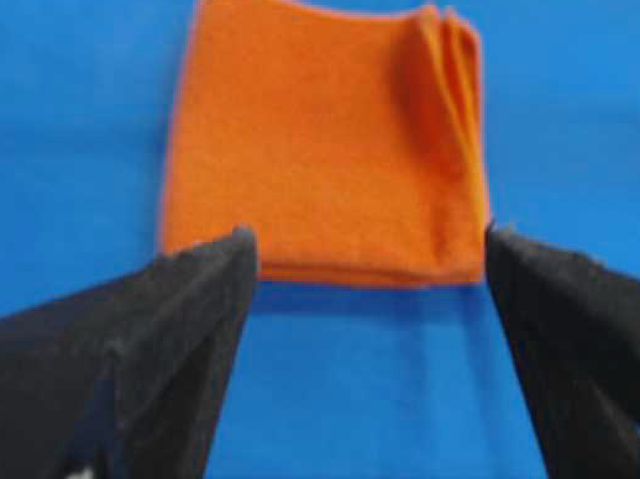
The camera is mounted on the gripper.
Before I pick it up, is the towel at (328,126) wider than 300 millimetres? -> no
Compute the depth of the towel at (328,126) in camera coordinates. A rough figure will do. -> ~15 inches
